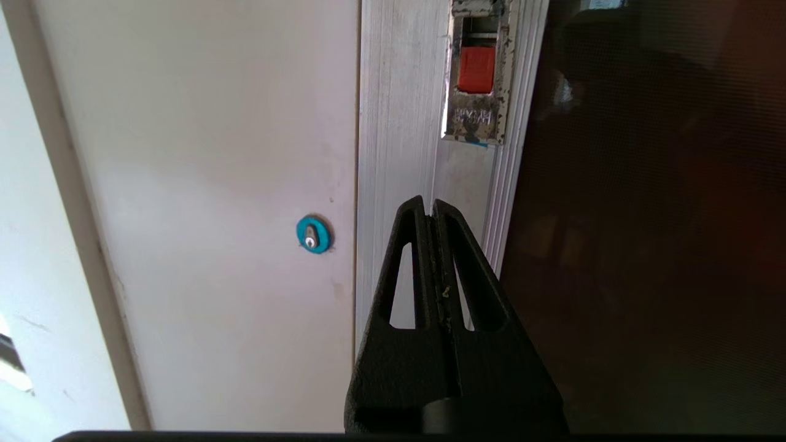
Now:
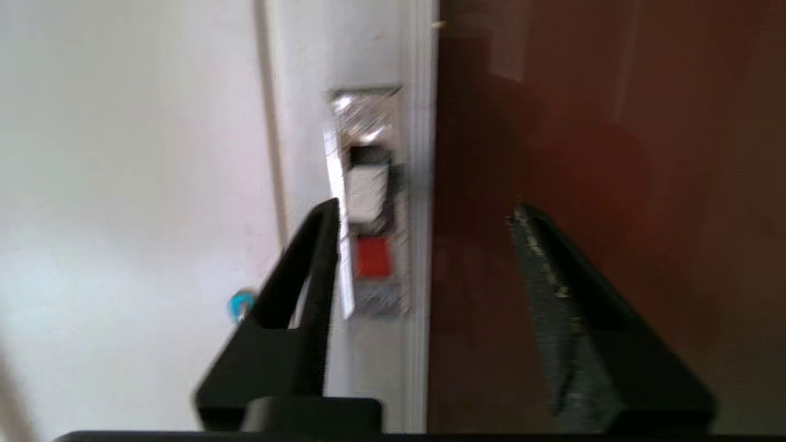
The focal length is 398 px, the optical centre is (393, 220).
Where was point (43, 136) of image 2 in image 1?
[155, 42]
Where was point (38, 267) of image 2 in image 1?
[139, 170]
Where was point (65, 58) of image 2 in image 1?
out of view
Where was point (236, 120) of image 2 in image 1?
[327, 31]
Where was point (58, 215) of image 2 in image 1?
[160, 121]
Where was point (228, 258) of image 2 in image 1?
[303, 178]
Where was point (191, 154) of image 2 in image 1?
[280, 66]
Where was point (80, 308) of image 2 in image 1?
[168, 213]
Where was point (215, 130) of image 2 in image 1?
[306, 41]
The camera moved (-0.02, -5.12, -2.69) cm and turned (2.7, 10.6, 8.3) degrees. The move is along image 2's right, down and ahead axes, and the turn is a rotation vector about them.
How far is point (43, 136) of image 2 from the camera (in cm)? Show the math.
In image 1: (155, 42)
Lens distortion: small
Without the rotation = (155, 42) rotated by (-2.7, -10.6, -8.3) degrees = (21, 86)
Shift in y = 86 - 136 = -50 px
Pixels from centre = 86 - 220 = -134 px
Depth = (focal length * move down - pixels from centre * move ahead) / shift = (398 * (-5.12) - (-134) * (-2.69)) / (-50) = (-2037.76 - 360.46) / (-50) = -2398.22 / (-50) = 48.0 cm
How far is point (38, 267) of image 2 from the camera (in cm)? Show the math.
In image 1: (139, 170)
Lens distortion: small
Without the rotation = (139, 170) rotated by (-2.7, -10.6, -8.3) degrees = (17, 231)
Shift in y = 231 - 267 = -36 px
Pixels from centre = 231 - 220 = 11 px
Depth = (focal length * move down - pixels from centre * move ahead) / shift = (398 * (-5.12) - 11 * (-2.69)) / (-36) = (-2037.76 - (-29.59)) / (-36) = -2008.17 / (-36) = 55.8 cm
